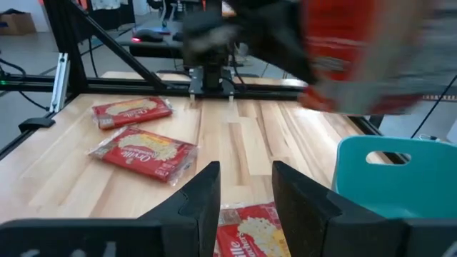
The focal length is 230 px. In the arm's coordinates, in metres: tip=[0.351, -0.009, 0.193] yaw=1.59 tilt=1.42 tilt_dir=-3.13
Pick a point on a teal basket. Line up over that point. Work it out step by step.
Teal basket: at (408, 190)
Going straight down, the gripper lands: below the picture
Gap right in the picture ≈ 0.267 m
Gap up in the picture ≈ 0.161 m
Picture right, in the arm's axes = (cos(yaw), sin(yaw)) = (cos(1.59), sin(1.59)) = (-0.019, 1.000)
Picture up, in the arm's axes = (-sin(yaw), cos(yaw)) = (-1.000, -0.019)
Move = gap right × picture right + gap up × picture up = 0.267 × (-0.019, 1.000) + 0.161 × (-1.000, -0.019) = (-0.166, 0.264) m
Target = tip + move = (0.351, -0.009) + (-0.166, 0.264) = (0.185, 0.255) m
Distance to move = √((-0.166)² + 0.264²) = 0.312 m
Already lined up (within 0.02 m)? 0.312 ≥ 0.02, so no
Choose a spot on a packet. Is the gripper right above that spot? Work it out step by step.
Packet: at (250, 236)
Going straight down, the gripper lands: below the picture
Gap right in the picture ≈ 0.033 m
Gap up in the picture ≈ 0.098 m
Picture right, in the arm's axes = (cos(yaw), sin(yaw)) = (cos(1.59), sin(1.59)) = (-0.019, 1.000)
Picture up, in the arm's axes = (-sin(yaw), cos(yaw)) = (-1.000, -0.019)
Move = gap right × picture right + gap up × picture up = 0.033 × (-0.019, 1.000) + 0.098 × (-1.000, -0.019) = (-0.099, 0.031) m
Target = tip + move = (0.351, -0.009) + (-0.099, 0.031) = (0.252, 0.022) m
Distance to move = √((-0.099)² + 0.031²) = 0.104 m
Lined up (within 0.02 m)? 0.104 ≥ 0.02, so no
